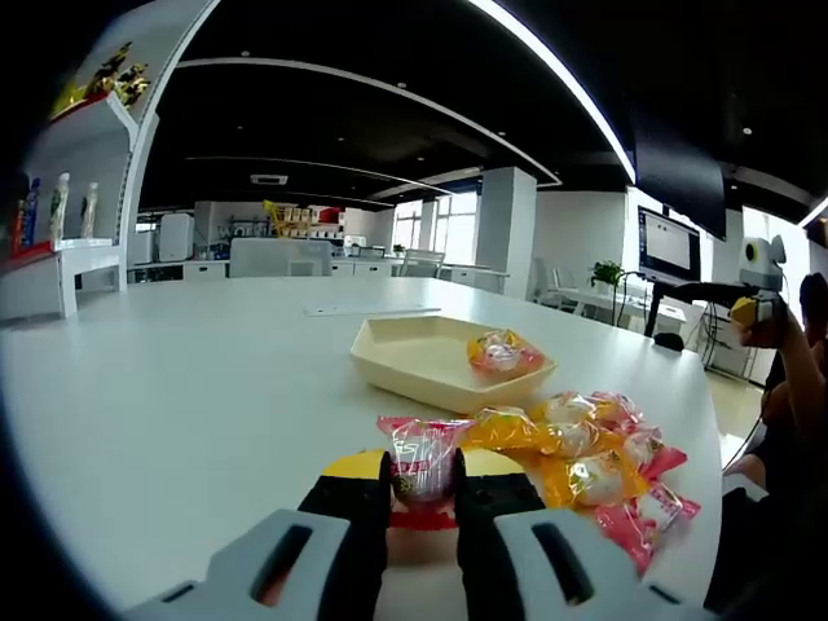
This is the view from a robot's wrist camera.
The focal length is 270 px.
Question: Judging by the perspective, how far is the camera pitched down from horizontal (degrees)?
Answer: 12

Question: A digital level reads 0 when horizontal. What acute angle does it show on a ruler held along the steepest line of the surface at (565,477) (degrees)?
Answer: 11

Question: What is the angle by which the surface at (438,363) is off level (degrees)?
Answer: 2

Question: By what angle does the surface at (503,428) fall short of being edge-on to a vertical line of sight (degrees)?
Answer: 71

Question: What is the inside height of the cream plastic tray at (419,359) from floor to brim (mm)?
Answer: 29

